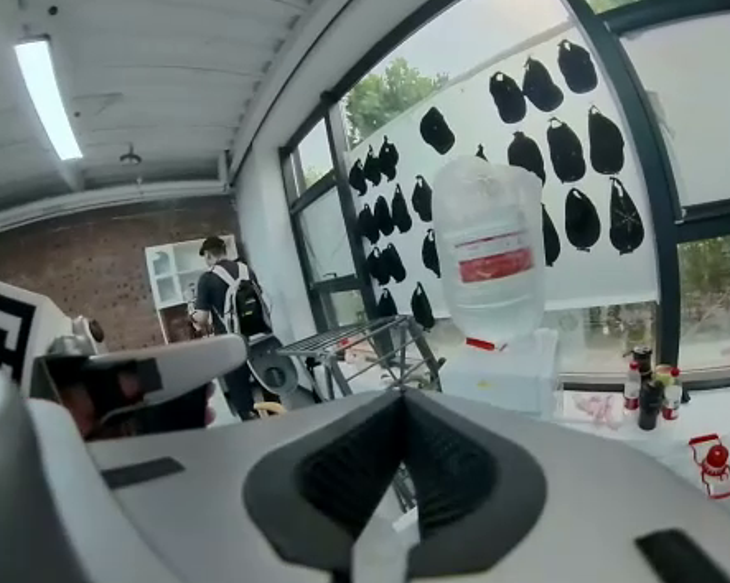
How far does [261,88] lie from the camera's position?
163.6 centimetres

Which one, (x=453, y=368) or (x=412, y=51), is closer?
(x=453, y=368)

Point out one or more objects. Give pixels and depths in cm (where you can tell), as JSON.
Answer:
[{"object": "dispenser", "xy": [511, 369], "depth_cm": 50.5}, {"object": "person", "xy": [228, 310]}]

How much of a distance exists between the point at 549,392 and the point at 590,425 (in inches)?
21.30

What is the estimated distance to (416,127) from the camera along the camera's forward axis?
3.867ft

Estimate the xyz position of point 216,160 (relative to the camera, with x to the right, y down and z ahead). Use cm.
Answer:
(-185.7, -153.0, 266.9)

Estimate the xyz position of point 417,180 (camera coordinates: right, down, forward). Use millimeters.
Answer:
(279, -618, 1276)

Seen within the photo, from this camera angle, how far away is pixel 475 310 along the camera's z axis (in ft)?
1.877

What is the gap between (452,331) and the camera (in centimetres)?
138.3

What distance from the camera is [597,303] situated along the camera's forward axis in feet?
2.477

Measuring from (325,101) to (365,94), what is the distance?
0.371 metres

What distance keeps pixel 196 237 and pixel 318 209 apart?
5.604ft

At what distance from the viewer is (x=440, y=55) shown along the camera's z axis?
36.96 inches

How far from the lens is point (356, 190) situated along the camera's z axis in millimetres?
1662

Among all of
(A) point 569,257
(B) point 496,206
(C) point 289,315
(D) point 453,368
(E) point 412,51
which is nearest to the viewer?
(B) point 496,206

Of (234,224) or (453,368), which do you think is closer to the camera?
(453,368)

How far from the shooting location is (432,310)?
1.443 metres

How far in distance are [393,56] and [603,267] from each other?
1642 mm
